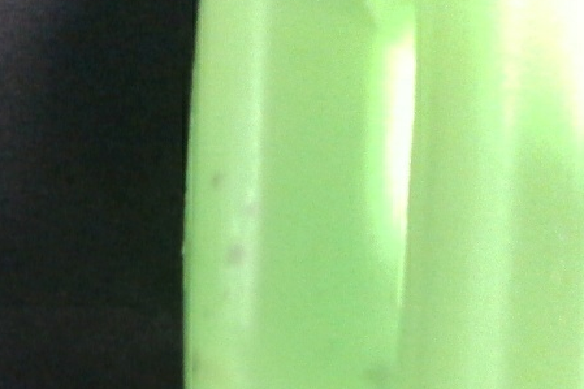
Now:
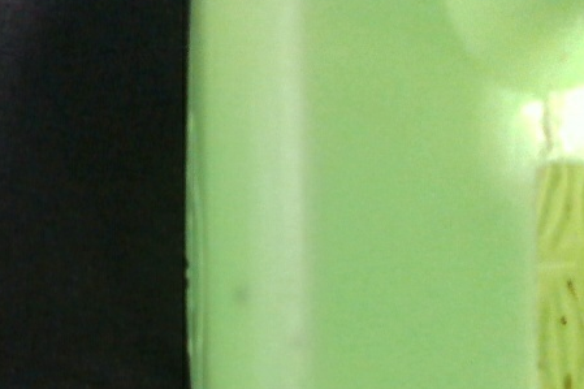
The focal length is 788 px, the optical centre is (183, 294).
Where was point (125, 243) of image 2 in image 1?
[158, 192]
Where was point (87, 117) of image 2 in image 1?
[129, 88]
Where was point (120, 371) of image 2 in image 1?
[152, 297]
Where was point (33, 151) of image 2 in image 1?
[84, 116]
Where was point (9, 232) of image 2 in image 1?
[64, 181]
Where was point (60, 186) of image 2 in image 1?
[105, 145]
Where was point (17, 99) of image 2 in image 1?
[72, 73]
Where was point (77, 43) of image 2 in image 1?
[121, 27]
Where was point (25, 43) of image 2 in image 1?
[79, 27]
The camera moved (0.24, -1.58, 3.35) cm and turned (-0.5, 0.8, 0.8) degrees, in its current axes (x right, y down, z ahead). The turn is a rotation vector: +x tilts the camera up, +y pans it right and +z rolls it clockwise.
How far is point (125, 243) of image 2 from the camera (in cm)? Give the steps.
In image 1: (158, 192)
Lens distortion: small
Without the rotation = (158, 192) rotated by (0.5, -0.8, -0.8) degrees = (145, 185)
Parallax in y = 185 - 243 = -58 px
Pixels from centre = 185 - 294 = -109 px
Depth = (focal length · move down - pixels from centre · move ahead) / parallax = (788 · (-1.58) - (-109) · 3.35) / (-58) = (-1245.04 - (-365.15)) / (-58) = -879.89 / (-58) = 15.2 cm
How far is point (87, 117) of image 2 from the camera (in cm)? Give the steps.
In image 1: (129, 88)
Lens distortion: small
Without the rotation = (129, 88) rotated by (0.5, -0.8, -0.8) degrees = (115, 81)
Parallax in y = 81 - 117 = -36 px
Pixels from centre = 81 - 294 = -213 px
Depth = (focal length · move down - pixels from centre · move ahead) / parallax = (788 · (-1.58) - (-213) · 3.35) / (-36) = (-1245.04 - (-713.55)) / (-36) = -531.49 / (-36) = 14.8 cm
